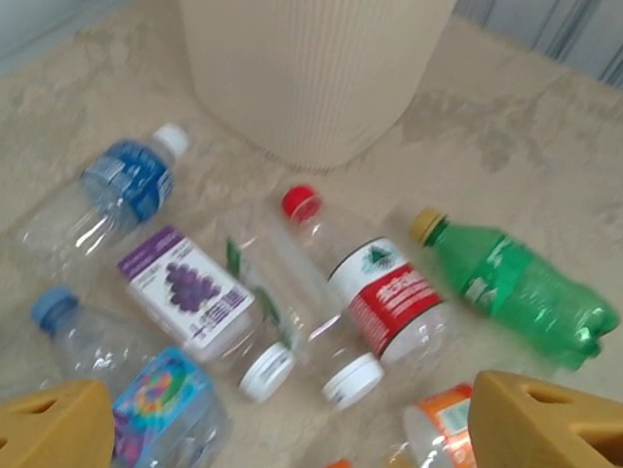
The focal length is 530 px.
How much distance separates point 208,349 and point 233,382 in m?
0.039

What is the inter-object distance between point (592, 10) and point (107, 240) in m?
0.627

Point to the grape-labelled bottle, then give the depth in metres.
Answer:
[193,290], 0.375 metres

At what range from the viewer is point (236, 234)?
1.282 feet

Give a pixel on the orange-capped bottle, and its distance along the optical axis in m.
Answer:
[429, 452], 0.333 m

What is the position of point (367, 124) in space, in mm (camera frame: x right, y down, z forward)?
(50, -99, 477)

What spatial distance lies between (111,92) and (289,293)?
313mm

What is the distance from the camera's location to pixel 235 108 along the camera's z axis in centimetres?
48.0

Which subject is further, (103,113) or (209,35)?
(103,113)

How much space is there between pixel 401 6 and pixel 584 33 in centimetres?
43.2

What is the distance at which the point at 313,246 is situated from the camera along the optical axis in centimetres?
42.6

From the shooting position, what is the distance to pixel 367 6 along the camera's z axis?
34.1cm

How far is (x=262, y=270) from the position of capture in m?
0.374

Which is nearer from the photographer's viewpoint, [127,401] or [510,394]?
[510,394]

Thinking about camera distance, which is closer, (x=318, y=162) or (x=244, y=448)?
(x=244, y=448)

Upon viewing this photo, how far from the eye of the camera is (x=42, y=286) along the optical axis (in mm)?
402

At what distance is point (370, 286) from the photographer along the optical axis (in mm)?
371

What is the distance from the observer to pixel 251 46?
0.395m

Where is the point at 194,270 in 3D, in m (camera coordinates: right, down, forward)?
(-0.086, 0.027, 0.384)

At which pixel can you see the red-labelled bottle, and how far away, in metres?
(382, 283), 0.370 metres
